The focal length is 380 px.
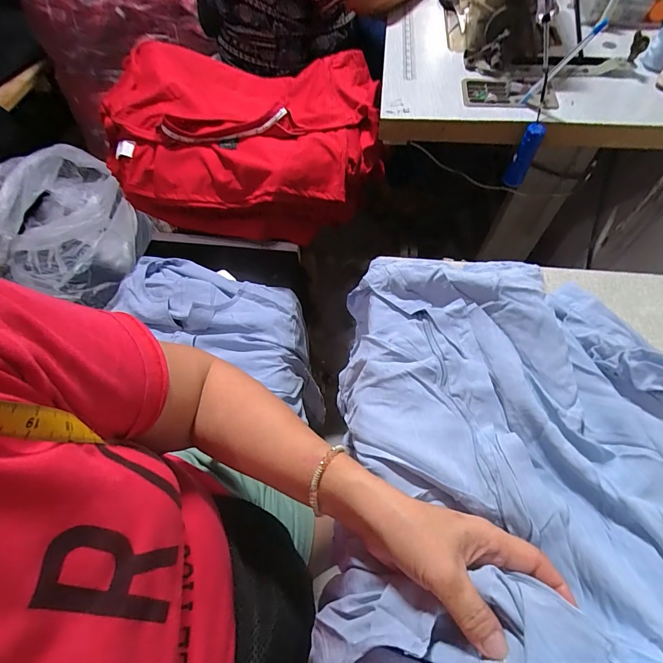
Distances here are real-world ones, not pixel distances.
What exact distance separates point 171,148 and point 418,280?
0.589 metres

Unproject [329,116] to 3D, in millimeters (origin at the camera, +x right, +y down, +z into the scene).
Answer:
(-3, -414, 723)

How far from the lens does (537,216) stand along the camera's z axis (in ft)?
2.804

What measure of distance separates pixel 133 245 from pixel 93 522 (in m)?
1.104

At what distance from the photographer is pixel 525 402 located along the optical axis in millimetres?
331

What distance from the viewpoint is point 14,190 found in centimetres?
102.3

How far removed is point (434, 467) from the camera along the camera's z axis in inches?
12.15

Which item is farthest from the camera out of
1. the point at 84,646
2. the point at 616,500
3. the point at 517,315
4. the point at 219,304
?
the point at 219,304

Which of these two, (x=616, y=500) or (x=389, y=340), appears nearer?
(x=616, y=500)

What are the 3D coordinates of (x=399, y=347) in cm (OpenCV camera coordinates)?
(6.8, 1.6, 37.7)

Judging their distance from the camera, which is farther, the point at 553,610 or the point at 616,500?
the point at 616,500

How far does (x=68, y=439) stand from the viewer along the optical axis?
220mm

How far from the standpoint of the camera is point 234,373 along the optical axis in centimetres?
35.8

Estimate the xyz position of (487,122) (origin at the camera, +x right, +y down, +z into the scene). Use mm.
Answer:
(251, -336, 605)

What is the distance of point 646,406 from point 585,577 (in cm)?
16.3

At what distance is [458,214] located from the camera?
4.005ft

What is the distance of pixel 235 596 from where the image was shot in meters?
0.332

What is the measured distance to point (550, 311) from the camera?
1.184 ft

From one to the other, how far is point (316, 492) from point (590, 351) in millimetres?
284

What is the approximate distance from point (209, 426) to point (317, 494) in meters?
0.110

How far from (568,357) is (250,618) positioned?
37.1 centimetres

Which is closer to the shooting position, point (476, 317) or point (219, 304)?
point (476, 317)

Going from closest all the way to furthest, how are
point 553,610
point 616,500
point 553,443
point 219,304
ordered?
point 553,610 < point 616,500 < point 553,443 < point 219,304
